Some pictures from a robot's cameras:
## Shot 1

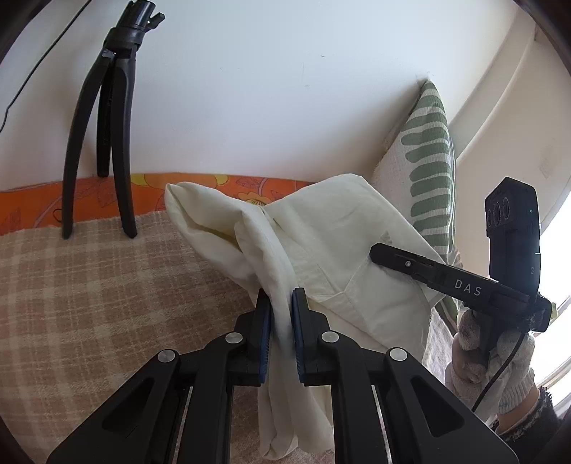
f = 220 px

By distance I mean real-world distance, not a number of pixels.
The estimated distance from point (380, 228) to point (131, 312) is 9 inches.
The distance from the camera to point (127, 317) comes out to 5 inches.
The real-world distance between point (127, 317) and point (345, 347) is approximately 6 inches.
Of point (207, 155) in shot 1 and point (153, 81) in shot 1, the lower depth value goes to point (153, 81) in shot 1.
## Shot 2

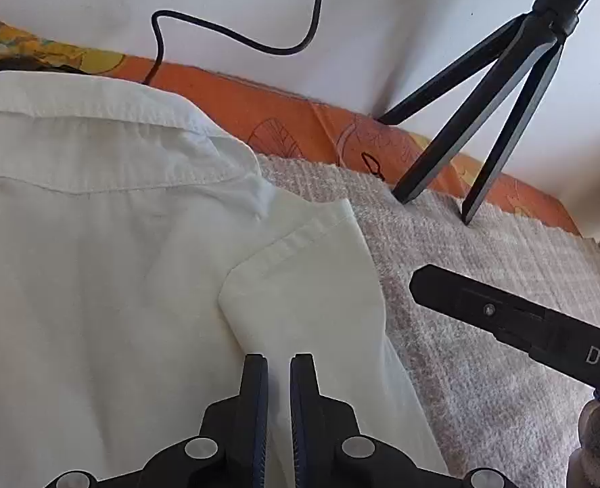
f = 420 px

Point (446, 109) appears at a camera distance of 14 inches.
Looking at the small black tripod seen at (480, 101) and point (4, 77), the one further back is the small black tripod seen at (480, 101).
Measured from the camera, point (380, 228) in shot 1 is 8 inches away.
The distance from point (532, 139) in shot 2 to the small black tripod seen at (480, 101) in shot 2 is 11 inches.
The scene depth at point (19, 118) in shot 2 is 5 inches.
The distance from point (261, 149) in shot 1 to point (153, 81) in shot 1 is 8 inches.
